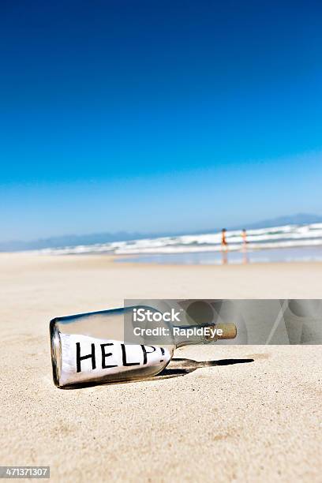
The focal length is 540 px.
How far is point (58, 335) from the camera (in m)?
0.84
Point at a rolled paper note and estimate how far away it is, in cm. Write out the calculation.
Pixel: (106, 360)
Opposite edges: (61, 360), (170, 359)
Apparent size = √((170 − 61)² + (360 − 359)²) = 109 px
Real size ≈ 17.0 cm
Depth = focal length × real size ÷ apparent size = 540 × 17.0 ÷ 109 = 84.2 cm
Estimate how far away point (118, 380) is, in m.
0.86
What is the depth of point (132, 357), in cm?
84.2
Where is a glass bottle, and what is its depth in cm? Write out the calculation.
Pixel: (111, 350)
Opposite edges: (51, 353), (234, 335)
Apparent size = √((234 − 51)² + (353 − 335)²) = 184 px
Real size ≈ 29.0 cm
Depth = focal length × real size ÷ apparent size = 540 × 29.0 ÷ 184 = 85.1 cm
